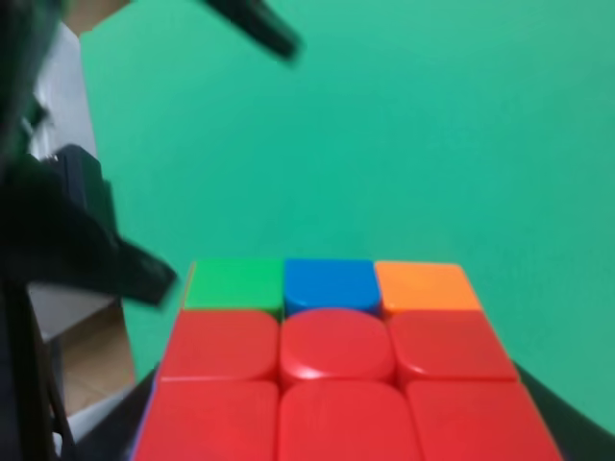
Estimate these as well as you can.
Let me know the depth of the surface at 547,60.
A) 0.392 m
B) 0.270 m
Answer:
A)
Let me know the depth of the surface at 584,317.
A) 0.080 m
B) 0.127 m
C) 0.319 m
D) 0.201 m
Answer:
C)
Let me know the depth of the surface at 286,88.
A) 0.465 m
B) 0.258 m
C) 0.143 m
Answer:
A)
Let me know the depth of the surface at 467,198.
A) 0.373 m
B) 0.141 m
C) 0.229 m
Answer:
A)
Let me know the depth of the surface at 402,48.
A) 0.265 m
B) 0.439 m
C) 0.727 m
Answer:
B)
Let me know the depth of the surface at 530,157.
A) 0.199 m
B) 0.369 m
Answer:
B)
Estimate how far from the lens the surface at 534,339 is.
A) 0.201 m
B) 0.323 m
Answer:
B)
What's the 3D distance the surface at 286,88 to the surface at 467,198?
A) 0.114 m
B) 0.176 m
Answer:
B)
